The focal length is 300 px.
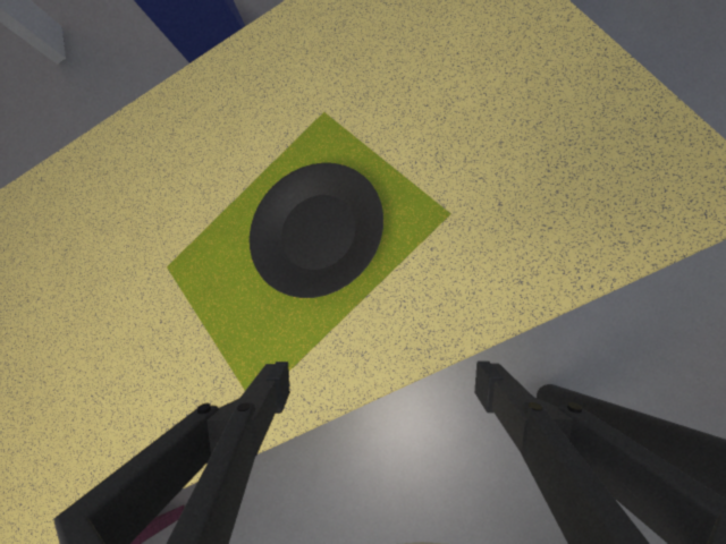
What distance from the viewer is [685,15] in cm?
113.3

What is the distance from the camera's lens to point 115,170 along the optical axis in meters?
0.628

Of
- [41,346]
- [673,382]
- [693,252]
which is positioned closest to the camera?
[693,252]

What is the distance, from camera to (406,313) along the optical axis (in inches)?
15.91

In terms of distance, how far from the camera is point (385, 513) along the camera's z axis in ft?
3.236

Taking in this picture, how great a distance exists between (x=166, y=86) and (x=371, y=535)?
1380 mm

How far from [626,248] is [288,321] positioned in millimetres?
442

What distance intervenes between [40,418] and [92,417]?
0.118 meters

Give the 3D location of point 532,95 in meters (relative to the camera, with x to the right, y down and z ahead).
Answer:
(0.244, -0.254, 0.434)

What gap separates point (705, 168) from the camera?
0.357m

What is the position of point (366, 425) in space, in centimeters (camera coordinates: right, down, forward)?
(1.4, 54.4, 106.6)

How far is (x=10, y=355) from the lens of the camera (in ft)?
1.883

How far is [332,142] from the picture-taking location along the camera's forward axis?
19.77 inches

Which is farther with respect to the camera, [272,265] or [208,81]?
[208,81]

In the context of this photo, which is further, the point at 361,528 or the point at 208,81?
the point at 361,528

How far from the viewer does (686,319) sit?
91.0 cm

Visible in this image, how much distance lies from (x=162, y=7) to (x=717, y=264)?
2341 mm
